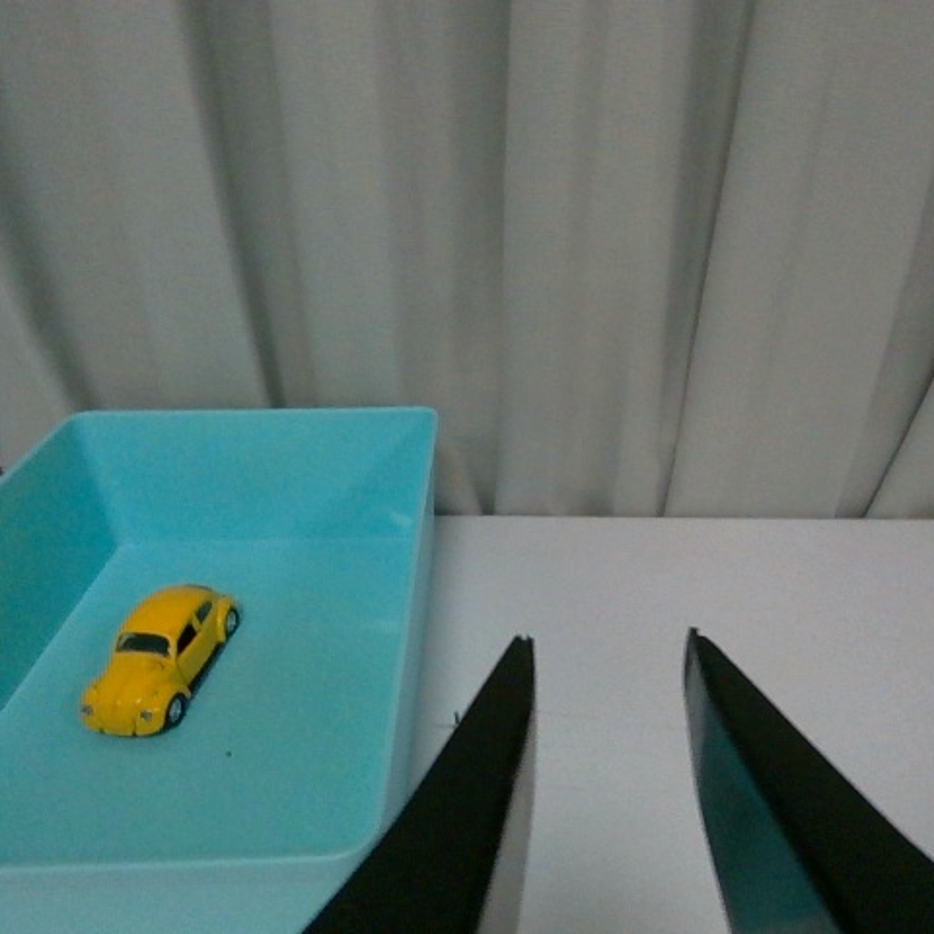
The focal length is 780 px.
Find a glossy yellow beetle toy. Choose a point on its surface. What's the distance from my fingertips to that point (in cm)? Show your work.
Where the fingertips would meet: pixel (594, 641), depth ≈ 10.2 cm
Glossy yellow beetle toy: pixel (160, 660), depth ≈ 40.6 cm
Ahead = object depth − fingertip depth = 40.6 − 10.2 = 30.4 cm
Right of the fingertips ≈ -20.1 cm
Down from the fingertips ≈ 7.5 cm
Distance = √(ahead² + right² + down²) = √(30.4² + (-20.1)² + 7.5²) = 37.2 cm
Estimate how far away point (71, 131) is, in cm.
44.2
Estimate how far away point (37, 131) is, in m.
0.445
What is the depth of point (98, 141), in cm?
44.0
